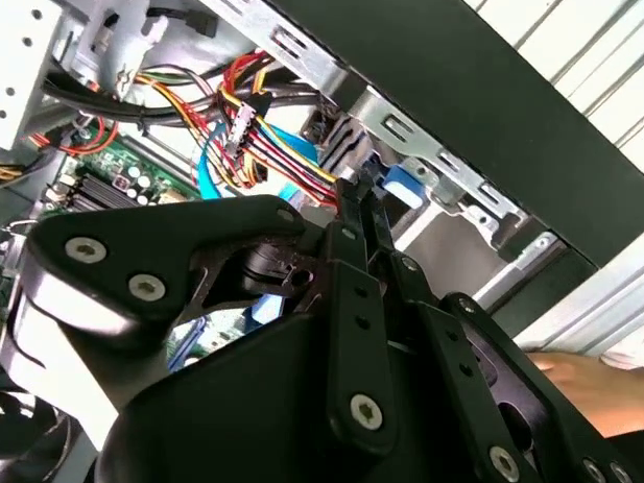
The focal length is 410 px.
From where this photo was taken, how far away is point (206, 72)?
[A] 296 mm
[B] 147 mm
[A] 296 mm
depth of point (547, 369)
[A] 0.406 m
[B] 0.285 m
[A] 0.406 m
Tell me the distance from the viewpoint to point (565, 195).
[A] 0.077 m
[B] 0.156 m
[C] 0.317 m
[B] 0.156 m
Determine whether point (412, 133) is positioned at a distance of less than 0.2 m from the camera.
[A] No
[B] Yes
[B] Yes
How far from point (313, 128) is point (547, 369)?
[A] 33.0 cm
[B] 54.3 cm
[A] 33.0 cm
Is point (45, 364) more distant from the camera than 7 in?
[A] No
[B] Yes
[A] No
